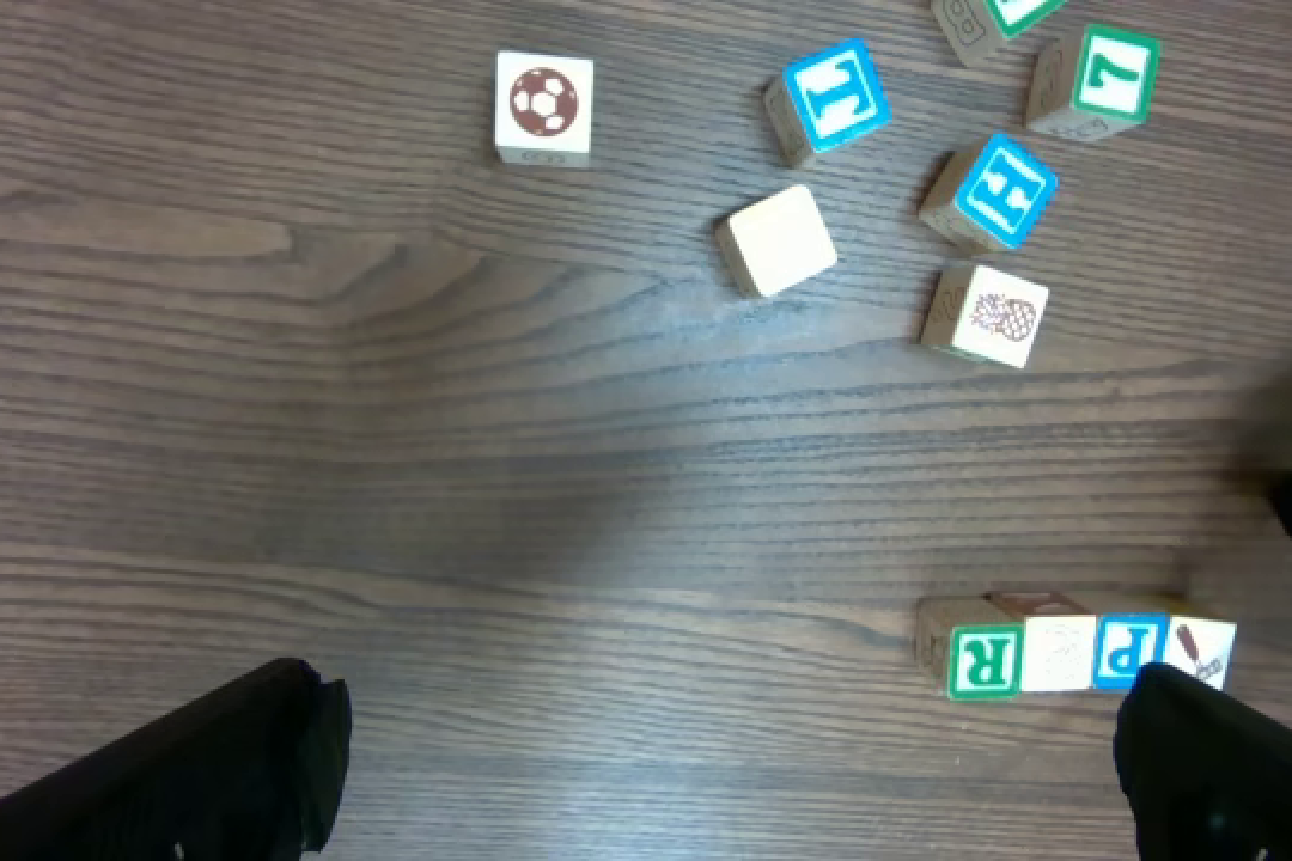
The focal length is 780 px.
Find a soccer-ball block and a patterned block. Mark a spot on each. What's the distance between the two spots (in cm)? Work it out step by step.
Soccer-ball block: pixel (544, 108), depth ≈ 24.8 cm
Patterned block: pixel (986, 312), depth ≈ 27.9 cm
Offset across the image ≈ 16.4 cm
Depth offset = 27.9 − 24.8 = 3.1 cm
Distance = √(offset across the image² + depth offset²) = √(16.4² + 3.1²) = 16.7 cm
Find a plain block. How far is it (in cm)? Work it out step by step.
Pixel: (778, 240)
Opposite edges: (753, 202), (795, 286)
Span in the image = √((795 − 753)² + (286 − 202)²) = 94 px
True span ≈ 3.1 cm
Depth = focal length × true span ÷ span in the image = 780 × 3.1 ÷ 94 = 25.7 cm
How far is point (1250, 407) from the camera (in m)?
0.333
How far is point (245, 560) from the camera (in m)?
0.283
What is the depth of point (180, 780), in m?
0.074
